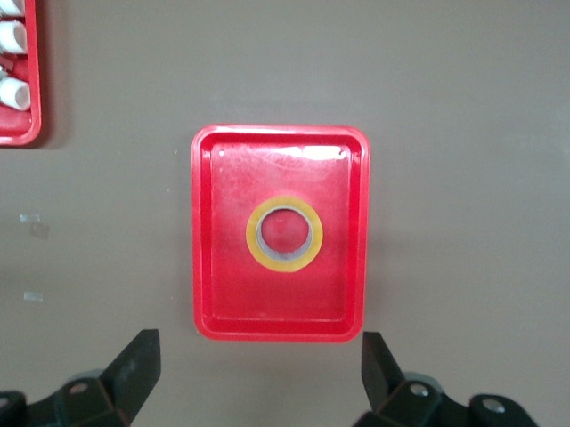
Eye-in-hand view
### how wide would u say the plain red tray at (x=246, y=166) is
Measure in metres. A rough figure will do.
0.26 m

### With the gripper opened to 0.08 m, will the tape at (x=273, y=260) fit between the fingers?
no

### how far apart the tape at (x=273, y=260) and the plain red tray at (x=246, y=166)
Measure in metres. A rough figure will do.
0.15 m

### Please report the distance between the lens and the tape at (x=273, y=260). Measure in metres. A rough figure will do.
0.50 m

